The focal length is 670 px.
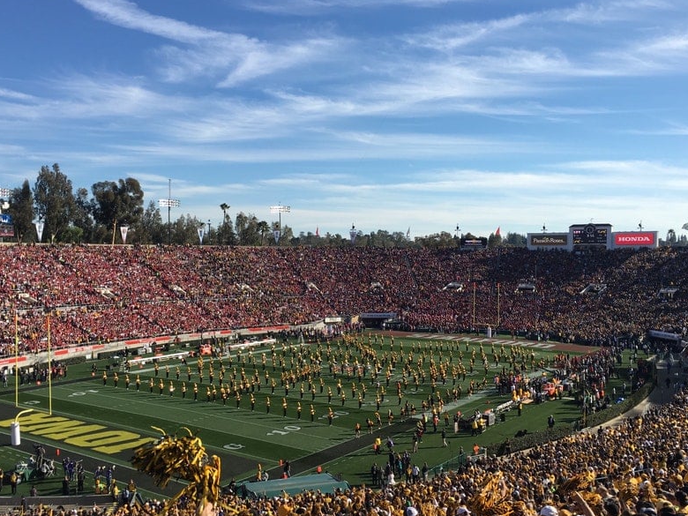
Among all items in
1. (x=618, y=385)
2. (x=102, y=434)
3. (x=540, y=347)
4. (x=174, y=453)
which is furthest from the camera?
(x=540, y=347)

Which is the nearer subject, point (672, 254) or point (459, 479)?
point (459, 479)

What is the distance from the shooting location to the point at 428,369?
4305 centimetres

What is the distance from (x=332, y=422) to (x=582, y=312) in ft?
131

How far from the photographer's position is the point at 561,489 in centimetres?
1378

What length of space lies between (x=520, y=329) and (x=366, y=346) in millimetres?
17781

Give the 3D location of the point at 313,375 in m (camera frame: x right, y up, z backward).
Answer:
(-1.84, -7.09, -40.12)

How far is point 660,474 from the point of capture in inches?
583

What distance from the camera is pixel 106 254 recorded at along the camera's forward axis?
6690cm

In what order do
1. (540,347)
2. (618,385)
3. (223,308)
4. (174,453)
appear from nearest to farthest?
(174,453) < (618,385) < (540,347) < (223,308)

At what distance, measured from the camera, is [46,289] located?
181 ft

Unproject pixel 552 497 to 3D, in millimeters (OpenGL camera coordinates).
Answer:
(4102, -4729, -13213)

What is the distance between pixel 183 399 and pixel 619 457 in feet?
75.6

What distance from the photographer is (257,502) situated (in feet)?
57.7

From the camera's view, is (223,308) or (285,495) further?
(223,308)

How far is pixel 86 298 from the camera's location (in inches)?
2224

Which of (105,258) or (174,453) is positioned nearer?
(174,453)

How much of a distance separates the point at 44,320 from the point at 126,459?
94.6 ft

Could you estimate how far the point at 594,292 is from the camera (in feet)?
221

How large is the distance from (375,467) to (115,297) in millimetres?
42002

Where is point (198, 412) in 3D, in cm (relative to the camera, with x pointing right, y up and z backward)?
(-705, -750, -3202)

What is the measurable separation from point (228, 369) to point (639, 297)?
134 feet

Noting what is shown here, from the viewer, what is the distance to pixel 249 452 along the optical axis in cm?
2590
